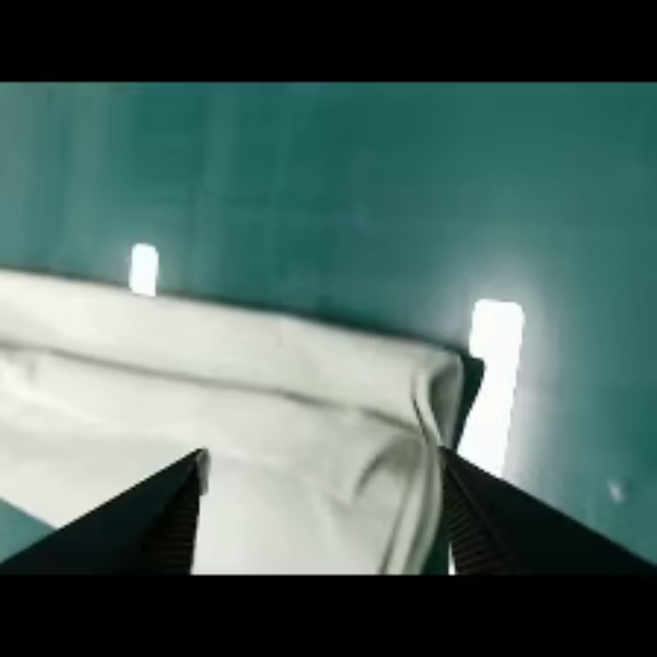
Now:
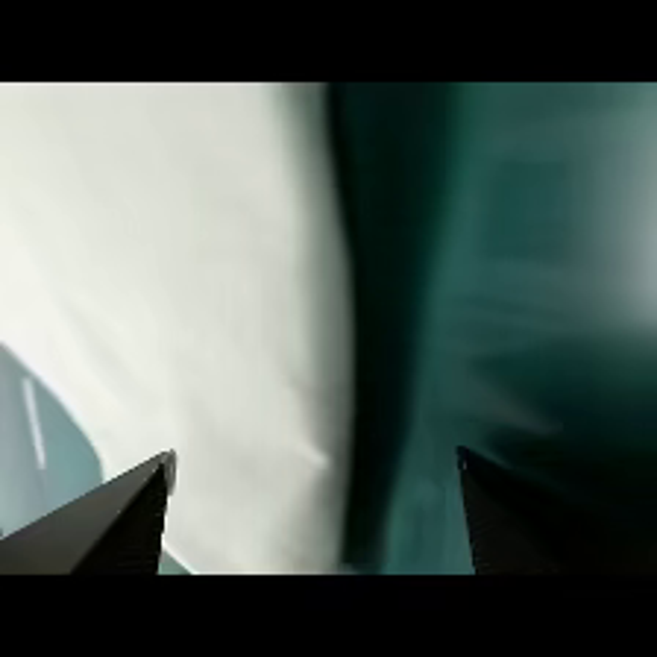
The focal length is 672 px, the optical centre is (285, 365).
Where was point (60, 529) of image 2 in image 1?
on the gripper
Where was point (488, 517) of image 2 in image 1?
on the gripper
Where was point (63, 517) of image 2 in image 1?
on the gripper
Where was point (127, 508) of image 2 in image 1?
on the gripper
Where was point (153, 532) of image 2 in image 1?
on the gripper
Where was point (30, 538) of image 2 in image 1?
on the gripper
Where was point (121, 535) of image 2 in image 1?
on the gripper
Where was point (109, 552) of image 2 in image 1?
on the gripper
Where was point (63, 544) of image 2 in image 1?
on the gripper
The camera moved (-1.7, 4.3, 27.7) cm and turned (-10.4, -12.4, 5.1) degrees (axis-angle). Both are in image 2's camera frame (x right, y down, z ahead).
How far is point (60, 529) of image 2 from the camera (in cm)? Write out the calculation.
Match in image 1: it moves with the camera, so can't triangulate
Estimated depth ≈ 12.1 cm
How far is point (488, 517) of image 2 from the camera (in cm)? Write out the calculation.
Match in image 1: it moves with the camera, so can't triangulate
Estimated depth ≈ 14.4 cm
